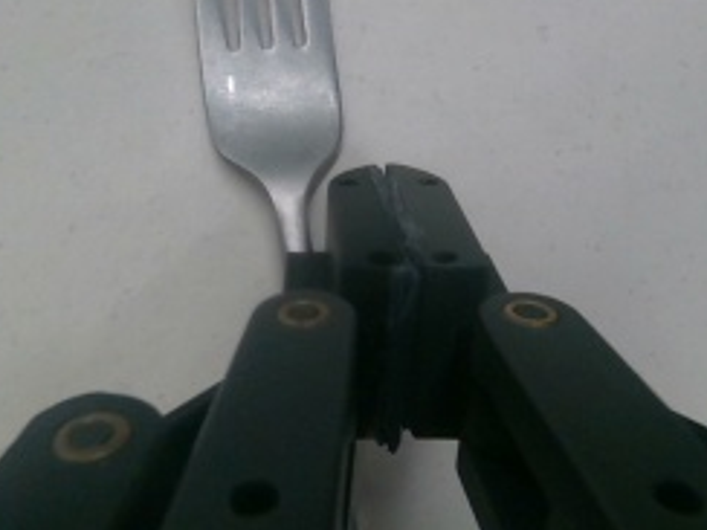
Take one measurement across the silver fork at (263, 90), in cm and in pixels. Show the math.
Physical span: about 2.3 cm
Edges: (207, 97), (337, 83)
Span in the image = sqrt((337 - 207)^2 + (97 - 83)^2) = 131 px
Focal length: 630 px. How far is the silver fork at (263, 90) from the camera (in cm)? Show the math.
Depth = focal length * physical span / span in the image = 630 * 2.3 / 131 = 11.1 cm
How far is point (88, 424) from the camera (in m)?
0.065
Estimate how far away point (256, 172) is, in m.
0.110
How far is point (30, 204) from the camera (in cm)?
10.4
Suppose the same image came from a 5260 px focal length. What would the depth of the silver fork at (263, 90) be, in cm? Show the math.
Depth = focal length * physical span / span in the image = 5260 * 2.3 / 131 = 92.4 cm
